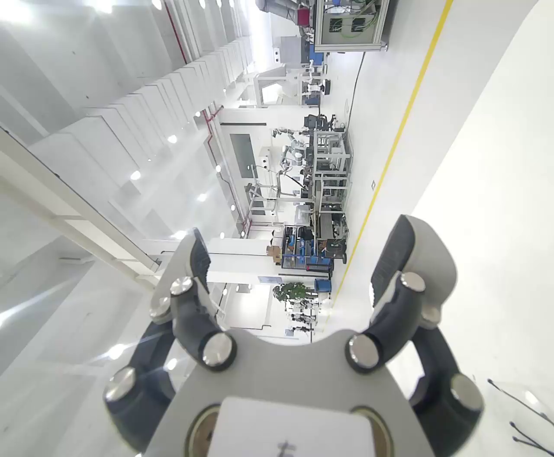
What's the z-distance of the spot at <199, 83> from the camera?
470.7 cm from the camera.
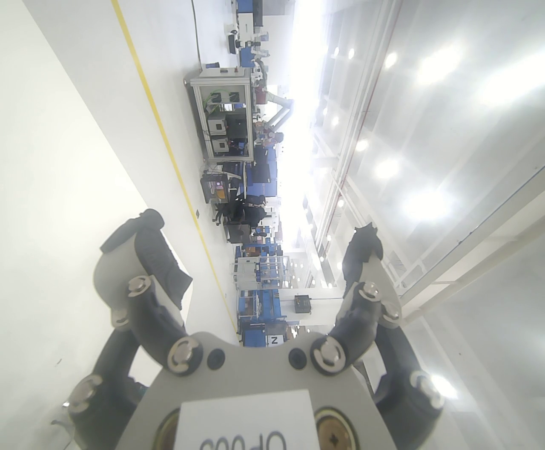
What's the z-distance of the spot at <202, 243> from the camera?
307.4 cm from the camera.
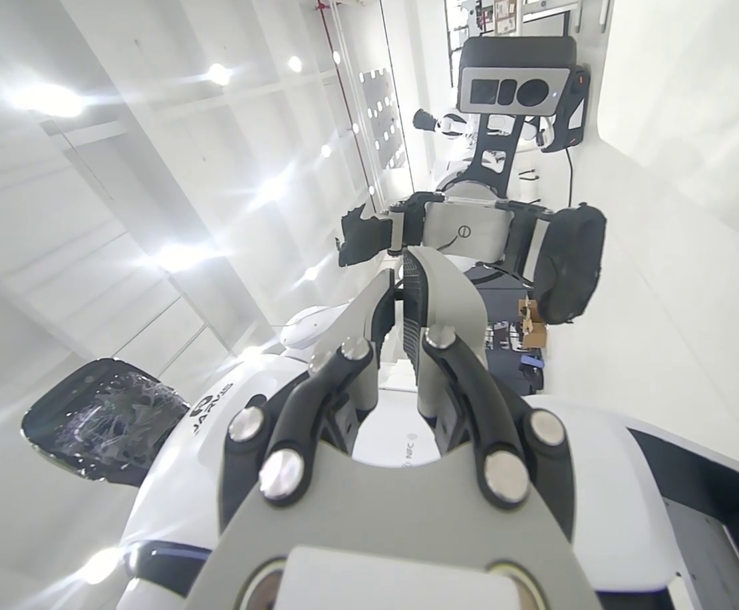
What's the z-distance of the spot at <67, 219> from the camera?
277.9 cm from the camera.
